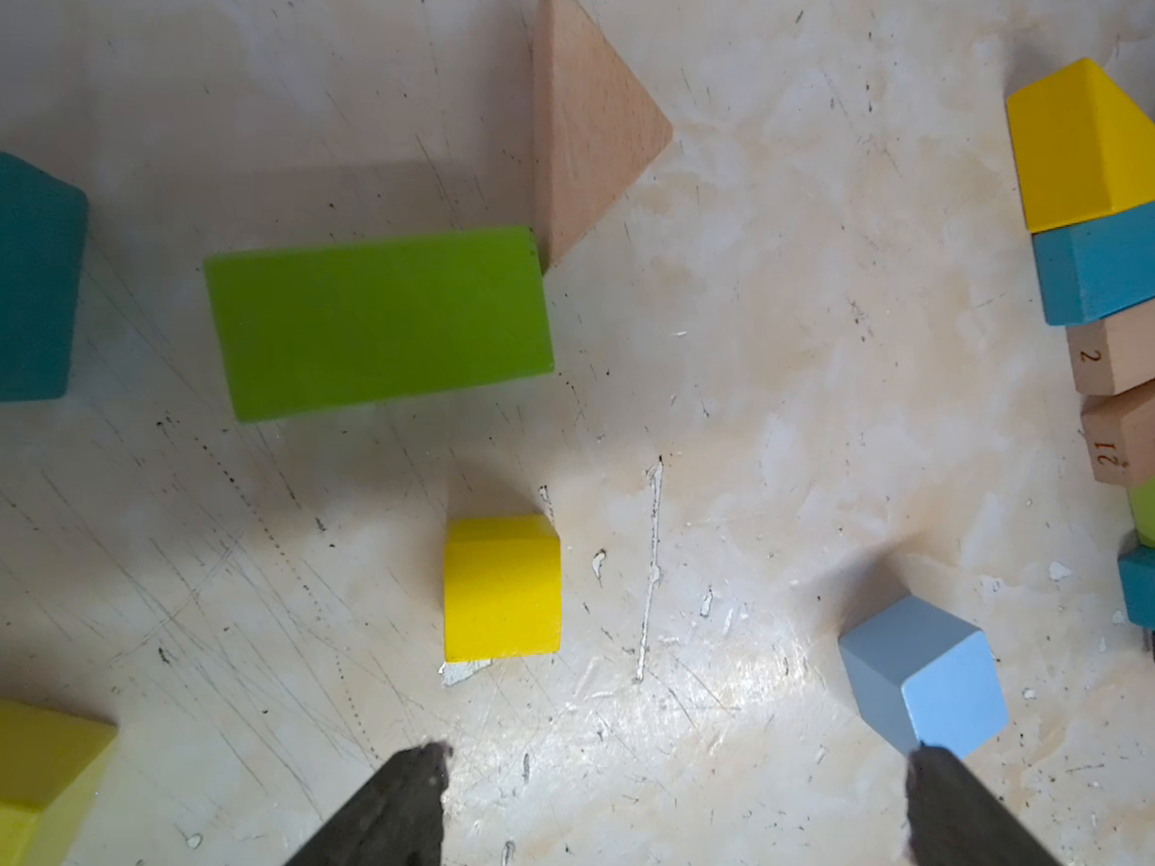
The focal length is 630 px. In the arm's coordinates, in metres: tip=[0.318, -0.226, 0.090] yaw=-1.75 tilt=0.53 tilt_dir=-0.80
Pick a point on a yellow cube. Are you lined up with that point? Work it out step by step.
Yellow cube: at (503, 589)
Going straight down, the gripper lands at: (570, 619)
Gap right in the image ≈ -0.019 m
Gap up in the image ≈ 0.017 m
Image right, in the arm's axes = (cos(yaw), sin(yaw)) = (cos(-1.75), sin(-1.75)) = (-0.178, -0.984)
Image up, in the arm's axes = (-sin(yaw), cos(yaw)) = (0.984, -0.178)
Move = gap right × image right + gap up × image up = -0.019 × (-0.178, -0.984) + 0.017 × (0.984, -0.178) = (0.020, 0.016) m
Goal = tip + move = (0.318, -0.226) + (0.020, 0.016) = (0.338, -0.210) m
Distance to move = √(0.020² + 0.016²) = 0.026 m
Lined up (within 0.02 m)? 0.026 ≥ 0.02, so no
